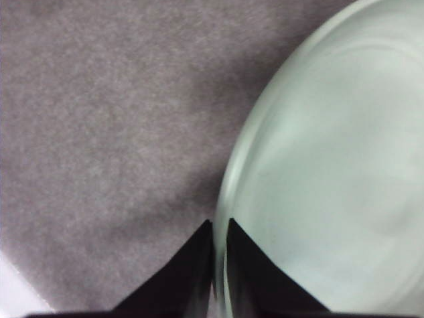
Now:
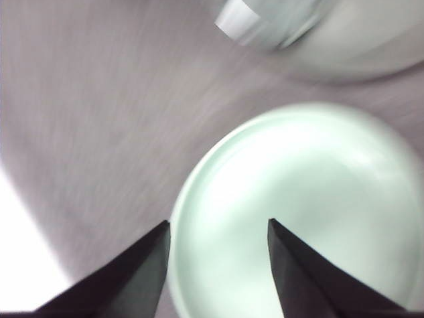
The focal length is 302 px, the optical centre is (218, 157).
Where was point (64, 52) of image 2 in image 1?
out of view
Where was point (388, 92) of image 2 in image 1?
out of view
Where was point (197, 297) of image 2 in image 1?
hidden
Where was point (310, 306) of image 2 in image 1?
on the gripper
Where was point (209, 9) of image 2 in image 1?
out of view
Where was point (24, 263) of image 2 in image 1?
out of view
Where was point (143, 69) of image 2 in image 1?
out of view
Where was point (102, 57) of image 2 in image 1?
out of view
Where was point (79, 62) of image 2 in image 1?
out of view
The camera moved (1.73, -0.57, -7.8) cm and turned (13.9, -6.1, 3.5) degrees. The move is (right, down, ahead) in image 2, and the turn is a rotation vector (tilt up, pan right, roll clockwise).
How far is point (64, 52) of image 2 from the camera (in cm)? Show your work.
Match in image 1: out of view, so can't triangulate
Depth ≈ 22.1 cm
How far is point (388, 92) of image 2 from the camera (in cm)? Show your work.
Match in image 1: out of view, so can't triangulate
Depth ≈ 24.9 cm
